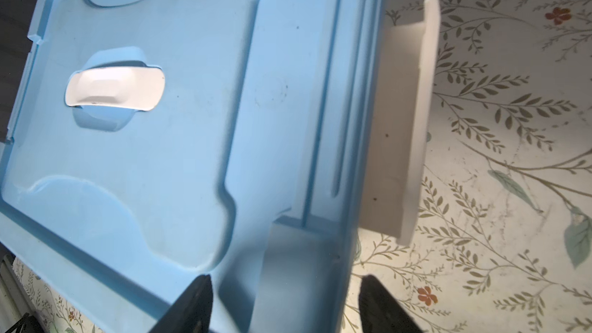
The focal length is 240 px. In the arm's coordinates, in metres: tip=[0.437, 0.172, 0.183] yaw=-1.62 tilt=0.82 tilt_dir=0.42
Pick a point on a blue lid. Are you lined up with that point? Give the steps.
Blue lid: at (216, 184)
Spot straight below the gripper: (283, 289)
Offset right in the picture ≈ -0.027 m
Offset up in the picture ≈ 0.039 m
Picture right, in the arm's axes = (cos(yaw), sin(yaw)) = (cos(-1.62), sin(-1.62)) = (-0.049, -0.999)
Picture up, in the arm's axes = (-sin(yaw), cos(yaw)) = (0.999, -0.049)
Move = offset right * picture right + offset up * picture up = -0.027 * (-0.049, -0.999) + 0.039 * (0.999, -0.049) = (0.040, 0.025) m
Target = tip + move = (0.437, 0.172) + (0.040, 0.025) = (0.477, 0.197) m
Length of the move = sqrt(0.040^2 + 0.025^2) = 0.047 m
Lined up (within 0.02 m)? 0.047 >= 0.02, so no
